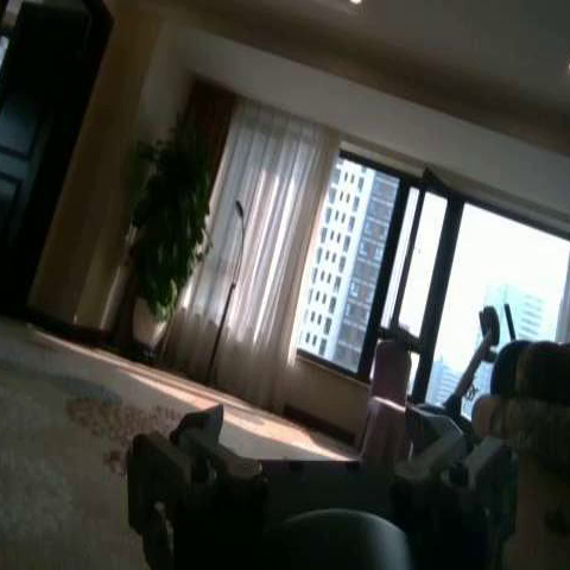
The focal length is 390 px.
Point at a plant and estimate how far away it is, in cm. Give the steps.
Pixel: (170, 210)
Endpoints: (132, 217), (204, 223)
Size in the image = √((204 − 132)² + (223 − 217)²) = 72 px
Real size ≈ 61.0 cm
Distance from the camera = focal length × real size ÷ size in the image = 390 × 61.0 ÷ 72 = 330.4 cm
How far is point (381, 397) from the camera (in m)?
3.73
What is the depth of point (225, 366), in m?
3.88
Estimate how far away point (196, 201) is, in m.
3.44
